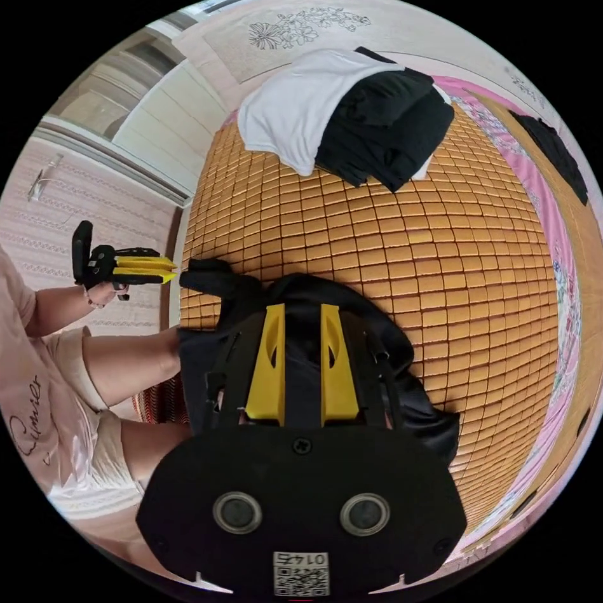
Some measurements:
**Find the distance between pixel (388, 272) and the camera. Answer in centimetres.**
About 29.6cm.

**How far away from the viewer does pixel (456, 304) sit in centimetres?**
Pixel (456, 304) sits about 24.9cm away.

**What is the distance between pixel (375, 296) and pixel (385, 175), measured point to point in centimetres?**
Approximately 21.1cm.

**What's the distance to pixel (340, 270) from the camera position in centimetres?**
Depth: 32.3cm.

